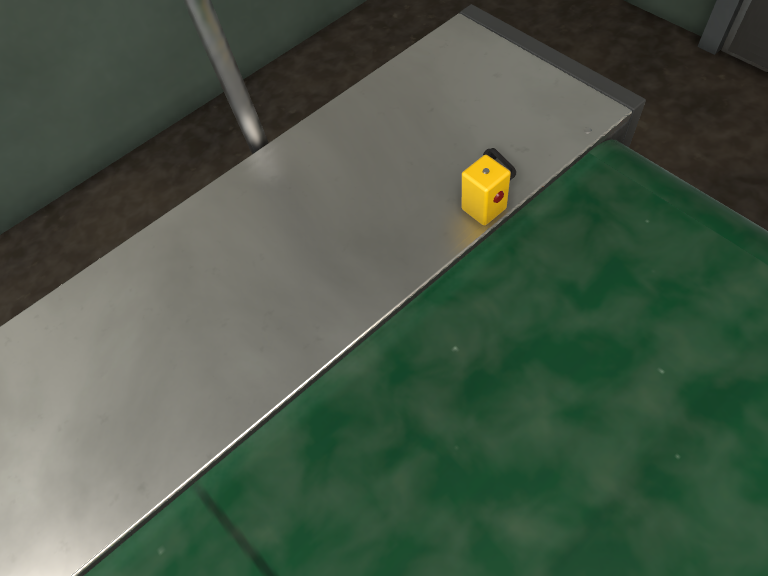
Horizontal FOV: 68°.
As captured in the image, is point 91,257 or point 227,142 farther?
point 227,142

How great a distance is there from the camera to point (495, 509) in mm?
387

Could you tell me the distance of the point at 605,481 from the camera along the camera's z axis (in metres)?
0.39

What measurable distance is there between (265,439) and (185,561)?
0.10 meters

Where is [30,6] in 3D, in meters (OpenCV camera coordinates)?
(-0.812, -0.647, 1.304)

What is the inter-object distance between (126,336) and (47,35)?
1239 mm

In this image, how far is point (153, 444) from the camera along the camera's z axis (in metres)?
0.44

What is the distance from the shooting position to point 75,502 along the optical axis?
420 mm

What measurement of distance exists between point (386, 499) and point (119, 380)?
241 millimetres

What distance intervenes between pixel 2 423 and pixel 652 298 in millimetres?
532

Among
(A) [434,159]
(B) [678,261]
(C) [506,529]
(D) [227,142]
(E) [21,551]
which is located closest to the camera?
(C) [506,529]

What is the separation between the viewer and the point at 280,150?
0.58 m

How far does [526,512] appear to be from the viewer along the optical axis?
1.259 ft

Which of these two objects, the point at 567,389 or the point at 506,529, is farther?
the point at 567,389

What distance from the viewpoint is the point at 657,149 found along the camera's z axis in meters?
1.48

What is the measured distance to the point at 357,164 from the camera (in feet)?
1.82

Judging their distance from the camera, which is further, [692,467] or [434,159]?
[434,159]

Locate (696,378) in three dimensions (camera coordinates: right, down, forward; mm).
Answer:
(229, 66, 415)

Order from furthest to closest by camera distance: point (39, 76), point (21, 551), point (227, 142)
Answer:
point (227, 142), point (39, 76), point (21, 551)

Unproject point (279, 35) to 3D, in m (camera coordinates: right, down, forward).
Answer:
(-0.331, -0.800, 1.798)

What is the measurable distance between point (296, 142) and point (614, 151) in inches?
12.20

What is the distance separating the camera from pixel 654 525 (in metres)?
0.37

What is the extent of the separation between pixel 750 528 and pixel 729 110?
1.48m
